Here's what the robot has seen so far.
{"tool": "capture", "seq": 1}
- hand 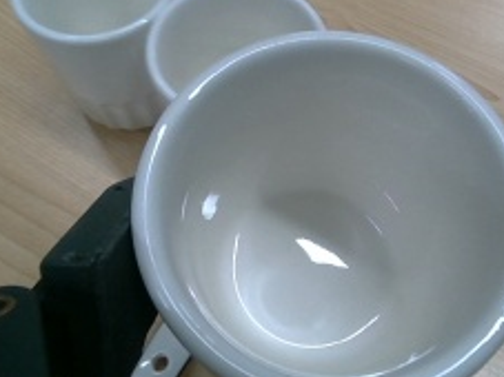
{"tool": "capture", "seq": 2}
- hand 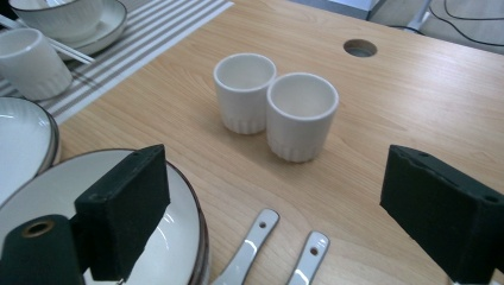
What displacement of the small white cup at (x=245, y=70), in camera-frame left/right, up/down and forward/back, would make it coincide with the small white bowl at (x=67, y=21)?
0.252 m to the left, then 0.091 m up, then 0.077 m forward
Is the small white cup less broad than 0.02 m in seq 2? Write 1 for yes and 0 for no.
0
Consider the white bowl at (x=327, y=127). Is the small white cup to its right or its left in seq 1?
left
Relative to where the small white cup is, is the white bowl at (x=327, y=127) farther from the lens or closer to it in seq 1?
closer
